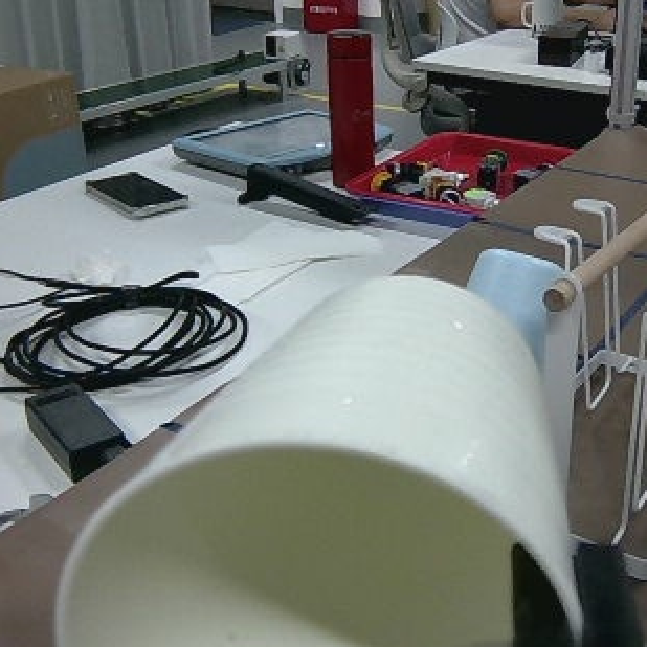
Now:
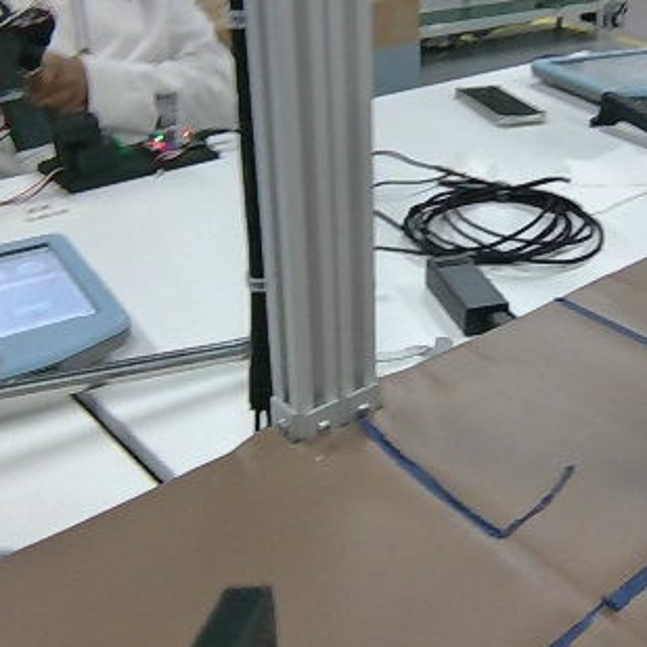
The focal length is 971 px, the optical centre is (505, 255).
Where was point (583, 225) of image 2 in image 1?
[222, 319]
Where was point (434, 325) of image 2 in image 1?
[36, 478]
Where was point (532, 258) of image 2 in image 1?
[161, 370]
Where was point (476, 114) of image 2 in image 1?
[107, 209]
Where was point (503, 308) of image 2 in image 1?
[117, 441]
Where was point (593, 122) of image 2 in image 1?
[242, 199]
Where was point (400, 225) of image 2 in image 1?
[2, 359]
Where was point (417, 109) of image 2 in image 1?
[38, 213]
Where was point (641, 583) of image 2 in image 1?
out of view
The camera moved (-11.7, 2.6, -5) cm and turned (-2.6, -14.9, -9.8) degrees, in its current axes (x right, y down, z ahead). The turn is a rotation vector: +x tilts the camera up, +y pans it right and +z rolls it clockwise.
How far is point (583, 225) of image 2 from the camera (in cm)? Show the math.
Same point in image 1: (222, 319)
Lens distortion: small
Without the rotation = (222, 319) rotated by (2.6, 14.9, 9.8) degrees = (478, 247)
Shift in x = 478 - 583 = -105 px
Pixels from centre = 478 - 505 = -27 px
Depth = (focal length × move right - pixels from centre × move ahead) / shift = (971 × (-11.7) - (-27) × (-5)) / (-105) = (-11360.7 - 135) / (-105) = -11495.7 / (-105) = 109.5 cm
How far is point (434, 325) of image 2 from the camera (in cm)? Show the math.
Same point in image 1: (36, 478)
Lens distortion: small
Without the rotation = (36, 478) rotated by (2.6, 14.9, 9.8) degrees = (296, 360)
Shift in x = 296 - 434 = -138 px
Pixels from centre = 296 - 505 = -209 px
Depth = (focal length × move right - pixels from centre × move ahead) / shift = (971 × (-11.7) - (-209) × (-5)) / (-138) = (-11360.7 - 1045) / (-138) = -12405.7 / (-138) = 89.9 cm
